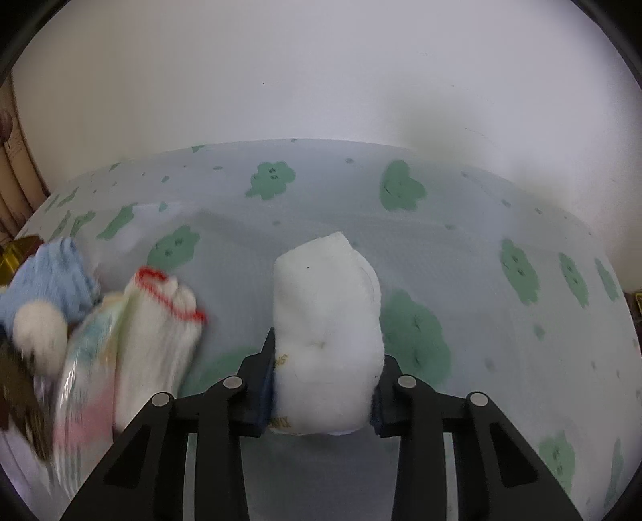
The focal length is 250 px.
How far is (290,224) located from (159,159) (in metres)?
0.272

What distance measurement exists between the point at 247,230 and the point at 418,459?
171mm

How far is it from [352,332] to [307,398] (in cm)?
2.7

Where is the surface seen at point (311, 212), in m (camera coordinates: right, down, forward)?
(-0.006, -0.045, 0.187)

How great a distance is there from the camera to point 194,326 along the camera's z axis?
0.112 meters

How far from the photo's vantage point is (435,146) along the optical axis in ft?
0.742

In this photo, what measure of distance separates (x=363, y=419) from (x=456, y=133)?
0.896 feet

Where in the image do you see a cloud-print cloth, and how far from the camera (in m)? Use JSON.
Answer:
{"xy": [401, 256], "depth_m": 0.156}

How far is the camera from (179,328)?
4.18 inches

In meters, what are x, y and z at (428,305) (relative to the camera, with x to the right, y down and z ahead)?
(0.063, 0.019, 0.133)

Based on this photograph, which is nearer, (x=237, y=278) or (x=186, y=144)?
(x=237, y=278)

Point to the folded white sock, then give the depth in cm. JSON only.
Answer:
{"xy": [327, 320], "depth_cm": 8.8}

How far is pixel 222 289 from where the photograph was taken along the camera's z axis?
0.143m

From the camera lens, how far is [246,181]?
0.220 metres

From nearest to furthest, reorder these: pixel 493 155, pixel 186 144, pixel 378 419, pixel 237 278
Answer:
pixel 378 419 → pixel 237 278 → pixel 493 155 → pixel 186 144

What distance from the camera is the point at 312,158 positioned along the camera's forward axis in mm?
236

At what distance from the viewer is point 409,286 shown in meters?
0.142

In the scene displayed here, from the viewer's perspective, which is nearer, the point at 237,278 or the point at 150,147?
the point at 237,278

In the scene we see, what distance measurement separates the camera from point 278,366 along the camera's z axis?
8.5 centimetres
